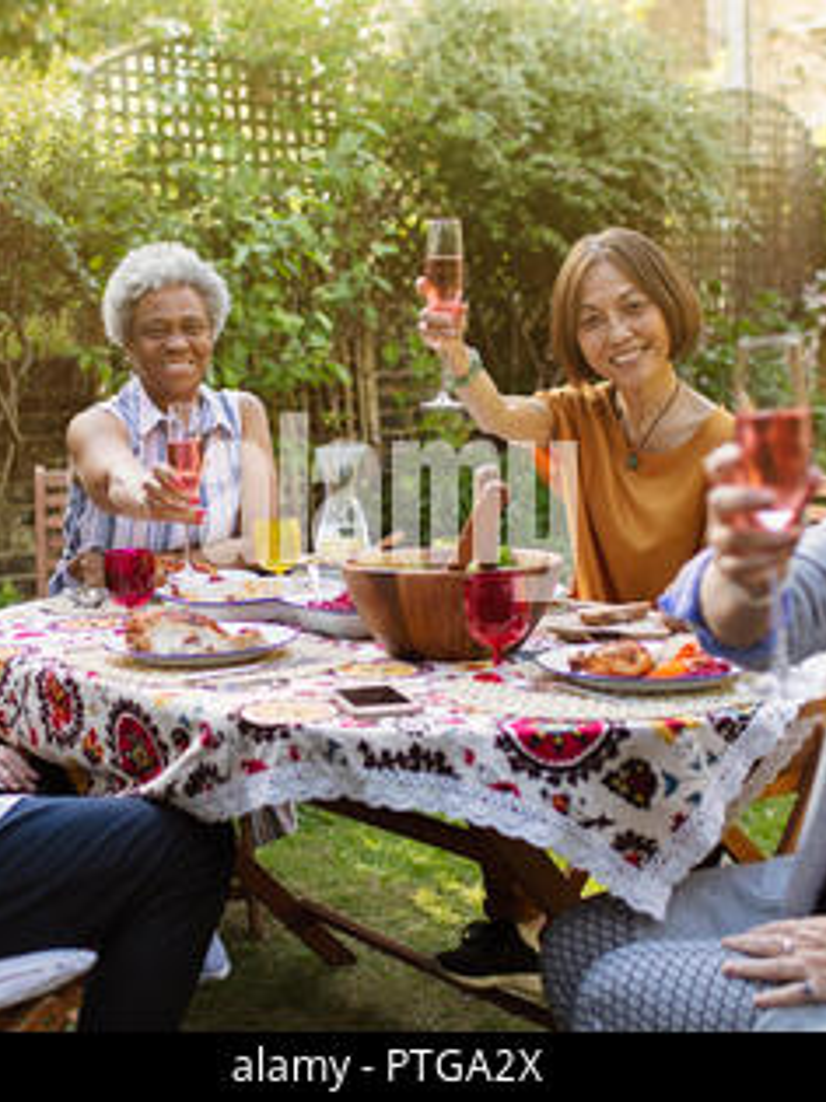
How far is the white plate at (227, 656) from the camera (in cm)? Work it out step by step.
Endpoints: (116, 660), (293, 636)
Actual size ≈ 29.7 cm
Size in the image = √((293 − 116)² + (660 − 636)²) = 179 px
Focal length ≈ 1310 px
Distance from the camera = focal length × actual size ÷ size in the image = 1310 × 29.7 ÷ 179 = 217.4 cm
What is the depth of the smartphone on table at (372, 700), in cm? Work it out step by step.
Endpoints: (337, 703), (412, 700)
Actual size ≈ 10.9 cm
Size in the image = √((412 − 337)² + (703 − 700)²) = 75 px
Distance from the camera = focal length × actual size ÷ size in the image = 1310 × 10.9 ÷ 75 = 190.4 cm
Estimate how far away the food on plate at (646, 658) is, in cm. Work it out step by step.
Endpoints: (570, 667), (728, 665)
Actual size ≈ 23.9 cm
Size in the image = √((728 − 570)² + (667 − 665)²) = 158 px
Distance from the camera = focal length × actual size ÷ size in the image = 1310 × 23.9 ÷ 158 = 198.2 cm
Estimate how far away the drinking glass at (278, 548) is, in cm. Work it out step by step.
Endpoints: (278, 517), (278, 573)
Actual size ≈ 12.8 cm
Size in the image = 573 − 517 = 56 px
Distance from the camera = focal length × actual size ÷ size in the image = 1310 × 12.8 ÷ 56 = 299.4 cm
